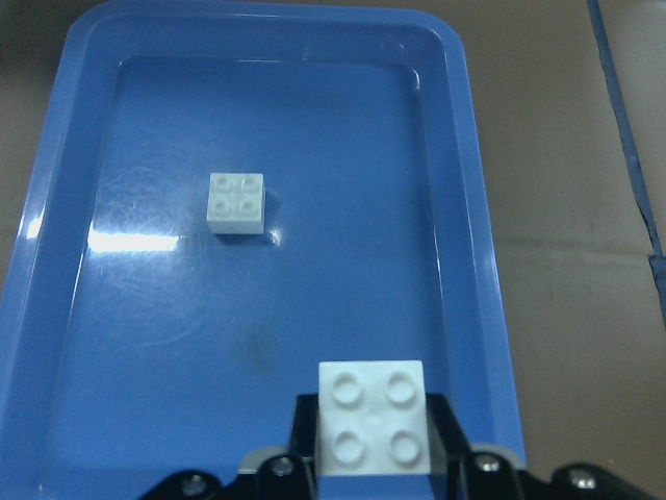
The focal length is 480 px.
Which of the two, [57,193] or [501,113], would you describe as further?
[501,113]

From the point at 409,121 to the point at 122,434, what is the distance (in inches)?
10.32

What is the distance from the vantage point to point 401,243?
303 mm

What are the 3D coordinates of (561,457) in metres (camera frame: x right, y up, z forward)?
(0.123, -0.113, 0.262)

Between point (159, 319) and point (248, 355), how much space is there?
55 mm

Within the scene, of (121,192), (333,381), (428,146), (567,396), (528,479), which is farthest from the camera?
(428,146)

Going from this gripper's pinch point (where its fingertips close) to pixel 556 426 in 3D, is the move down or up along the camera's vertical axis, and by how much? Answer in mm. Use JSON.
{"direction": "down", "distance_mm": 40}

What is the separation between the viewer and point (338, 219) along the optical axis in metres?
0.31

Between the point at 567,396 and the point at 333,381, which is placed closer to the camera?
the point at 333,381

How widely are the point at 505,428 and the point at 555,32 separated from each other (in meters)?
0.31

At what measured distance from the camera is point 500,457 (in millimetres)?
114

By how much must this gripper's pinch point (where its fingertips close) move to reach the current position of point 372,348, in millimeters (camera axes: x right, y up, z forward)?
(9, 1, 117)

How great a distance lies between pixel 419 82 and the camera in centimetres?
35.0

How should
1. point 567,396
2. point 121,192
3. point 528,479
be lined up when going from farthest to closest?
point 121,192, point 567,396, point 528,479

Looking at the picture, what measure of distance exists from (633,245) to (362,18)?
23.6 cm

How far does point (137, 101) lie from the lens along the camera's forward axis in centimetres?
33.0

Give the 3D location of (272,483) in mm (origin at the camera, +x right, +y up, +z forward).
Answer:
(-14, -52, 107)

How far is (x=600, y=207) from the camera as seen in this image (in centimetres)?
32.6

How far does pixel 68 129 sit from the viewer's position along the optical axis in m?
0.29

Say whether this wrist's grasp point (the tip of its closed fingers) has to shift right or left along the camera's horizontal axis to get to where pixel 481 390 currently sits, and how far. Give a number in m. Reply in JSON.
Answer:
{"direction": "right", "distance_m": 0.065}

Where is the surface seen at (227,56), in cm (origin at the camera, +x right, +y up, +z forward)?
(-7.6, 13.7, 34.2)

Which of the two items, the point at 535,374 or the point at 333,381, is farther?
the point at 535,374

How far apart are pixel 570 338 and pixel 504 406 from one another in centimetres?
7.6

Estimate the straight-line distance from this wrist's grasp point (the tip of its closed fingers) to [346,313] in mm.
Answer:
125

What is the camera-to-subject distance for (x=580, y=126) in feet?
1.15

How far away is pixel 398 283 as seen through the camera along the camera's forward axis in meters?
0.29

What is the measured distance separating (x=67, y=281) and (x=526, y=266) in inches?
10.84
